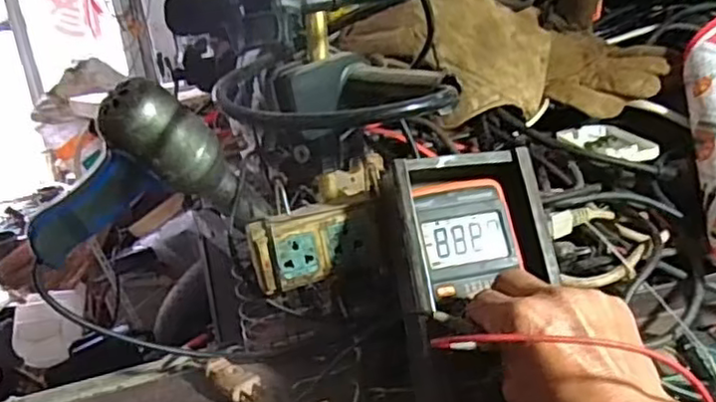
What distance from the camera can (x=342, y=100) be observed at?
0.52 m

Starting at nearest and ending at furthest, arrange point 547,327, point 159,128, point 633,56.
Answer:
point 547,327, point 159,128, point 633,56

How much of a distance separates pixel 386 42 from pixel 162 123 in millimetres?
275

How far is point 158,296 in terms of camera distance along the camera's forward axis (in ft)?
5.91

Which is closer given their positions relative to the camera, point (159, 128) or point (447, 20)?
point (159, 128)

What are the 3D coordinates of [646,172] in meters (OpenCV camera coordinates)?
(0.260, -0.025, 0.624)

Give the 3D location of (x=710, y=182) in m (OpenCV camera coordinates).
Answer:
(0.299, -0.015, 0.591)

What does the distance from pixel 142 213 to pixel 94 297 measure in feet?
0.93

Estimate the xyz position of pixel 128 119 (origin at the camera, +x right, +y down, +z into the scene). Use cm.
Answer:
(-16.2, -5.7, 46.7)

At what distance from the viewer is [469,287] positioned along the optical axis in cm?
47.6

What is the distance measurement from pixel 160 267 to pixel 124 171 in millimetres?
1387

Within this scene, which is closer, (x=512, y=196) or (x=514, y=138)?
(x=512, y=196)

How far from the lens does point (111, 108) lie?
47.1 centimetres

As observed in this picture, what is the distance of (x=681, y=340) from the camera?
0.53 metres

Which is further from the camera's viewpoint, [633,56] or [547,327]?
[633,56]

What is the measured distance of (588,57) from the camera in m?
0.77

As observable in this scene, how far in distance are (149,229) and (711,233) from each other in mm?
1619

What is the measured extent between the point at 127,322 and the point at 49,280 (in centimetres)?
28.0

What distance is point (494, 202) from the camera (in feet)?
1.66

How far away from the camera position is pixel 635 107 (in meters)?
0.70

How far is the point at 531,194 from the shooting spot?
1.632 ft

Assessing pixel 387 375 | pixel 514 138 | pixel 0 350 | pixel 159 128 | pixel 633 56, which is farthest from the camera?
pixel 0 350

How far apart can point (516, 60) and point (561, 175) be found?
0.15 m
